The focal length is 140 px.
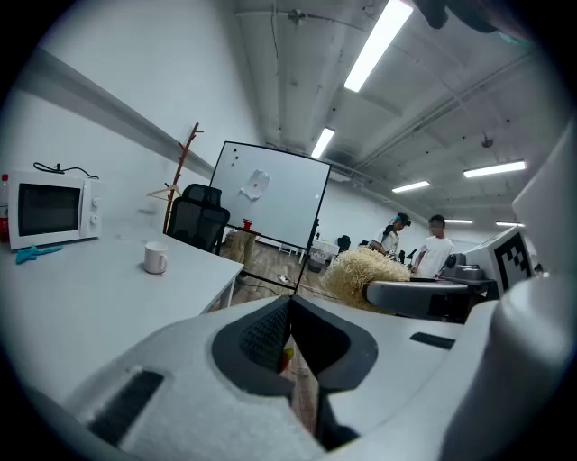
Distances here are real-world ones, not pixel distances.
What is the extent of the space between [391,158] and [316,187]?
323.1cm

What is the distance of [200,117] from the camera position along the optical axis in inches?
39.76

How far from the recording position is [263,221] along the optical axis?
1283mm

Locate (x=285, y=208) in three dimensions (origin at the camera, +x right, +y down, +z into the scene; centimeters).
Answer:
(-3.0, -18.6, 126.7)

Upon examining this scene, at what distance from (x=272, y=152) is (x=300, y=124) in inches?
83.23

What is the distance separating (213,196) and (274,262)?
2223 millimetres

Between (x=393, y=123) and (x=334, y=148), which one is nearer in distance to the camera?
(x=393, y=123)

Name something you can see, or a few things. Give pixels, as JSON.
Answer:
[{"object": "cup", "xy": [156, 258]}]

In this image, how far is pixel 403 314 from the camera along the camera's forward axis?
0.269 ft

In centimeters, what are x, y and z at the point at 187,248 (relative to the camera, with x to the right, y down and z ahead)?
(-55.4, 11.4, 64.1)

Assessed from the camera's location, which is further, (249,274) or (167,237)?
(249,274)

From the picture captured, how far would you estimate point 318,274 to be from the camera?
301.3 centimetres

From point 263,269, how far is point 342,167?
3.703 m

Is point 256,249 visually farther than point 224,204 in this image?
Yes

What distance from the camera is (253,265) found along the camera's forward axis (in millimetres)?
2472

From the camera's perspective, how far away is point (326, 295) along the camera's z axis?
2155 millimetres

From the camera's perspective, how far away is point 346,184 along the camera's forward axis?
167.48 inches

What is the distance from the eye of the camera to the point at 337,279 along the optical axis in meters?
0.142
